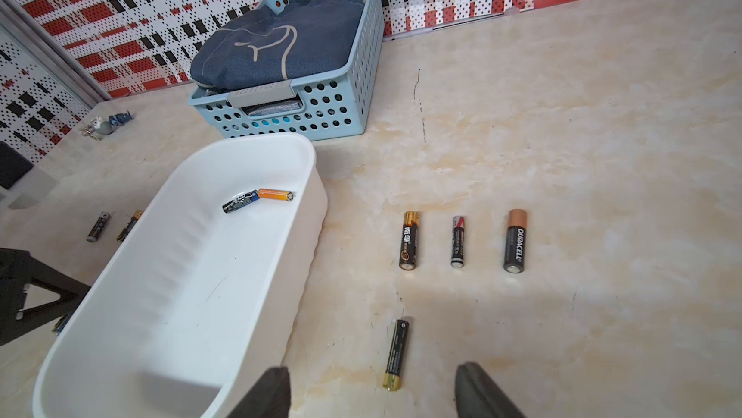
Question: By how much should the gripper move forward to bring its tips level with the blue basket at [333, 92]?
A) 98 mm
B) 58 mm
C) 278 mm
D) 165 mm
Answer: C

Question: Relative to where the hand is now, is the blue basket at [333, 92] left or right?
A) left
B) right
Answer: A

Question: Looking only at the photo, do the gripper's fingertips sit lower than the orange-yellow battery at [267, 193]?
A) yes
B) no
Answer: A

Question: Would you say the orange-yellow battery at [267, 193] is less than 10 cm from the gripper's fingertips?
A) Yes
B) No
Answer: B

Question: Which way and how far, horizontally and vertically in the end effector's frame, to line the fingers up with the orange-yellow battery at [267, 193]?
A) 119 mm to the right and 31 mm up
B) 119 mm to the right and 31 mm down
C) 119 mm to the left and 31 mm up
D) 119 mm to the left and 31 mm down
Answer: D

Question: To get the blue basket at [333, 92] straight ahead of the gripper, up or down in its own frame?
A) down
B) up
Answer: B

